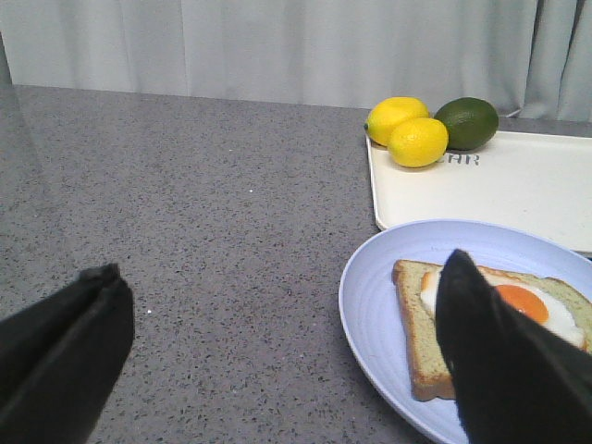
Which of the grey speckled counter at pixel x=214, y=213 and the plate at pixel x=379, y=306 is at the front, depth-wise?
plate
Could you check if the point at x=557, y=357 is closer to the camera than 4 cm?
no
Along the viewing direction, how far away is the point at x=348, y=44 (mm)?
682
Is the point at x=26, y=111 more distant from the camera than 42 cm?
yes
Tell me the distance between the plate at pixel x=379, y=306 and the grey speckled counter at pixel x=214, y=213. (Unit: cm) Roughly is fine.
20
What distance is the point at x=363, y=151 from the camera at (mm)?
594
